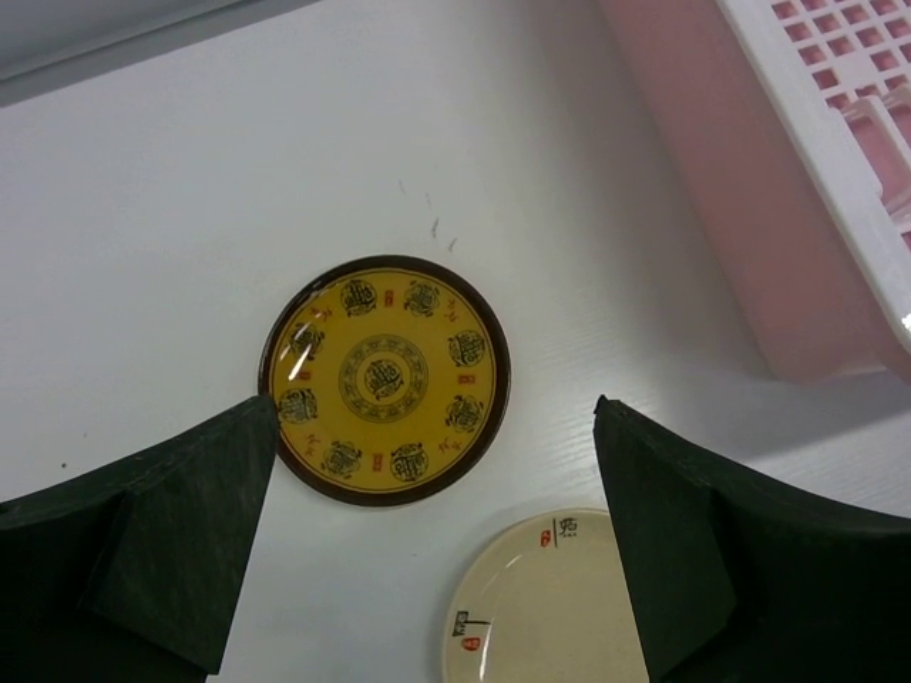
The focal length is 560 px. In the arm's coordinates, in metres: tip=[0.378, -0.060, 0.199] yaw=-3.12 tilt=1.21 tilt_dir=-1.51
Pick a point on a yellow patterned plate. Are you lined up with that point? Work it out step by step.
Yellow patterned plate: pixel (385, 369)
Where the gripper would land, going straight down: (478, 479)
Error right in the picture ≈ -0.056 m
Error up in the picture ≈ 0.066 m
Picture right, in the arm's axes = (cos(yaw), sin(yaw)) = (cos(-3.12), sin(-3.12)) = (-1.000, -0.022)
Picture up, in the arm's axes = (-sin(yaw), cos(yaw)) = (0.022, -1.000)
Move = error right × picture right + error up × picture up = -0.056 × (-1.000, -0.022) + 0.066 × (0.022, -1.000) = (0.057, -0.065) m
Goal = tip + move = (0.378, -0.060) + (0.057, -0.065) = (0.435, -0.125) m
Length of the move = √(0.057² + (-0.065)²) = 0.086 m
Lined up (within 0.02 m)? 0.086 ≥ 0.02, so no
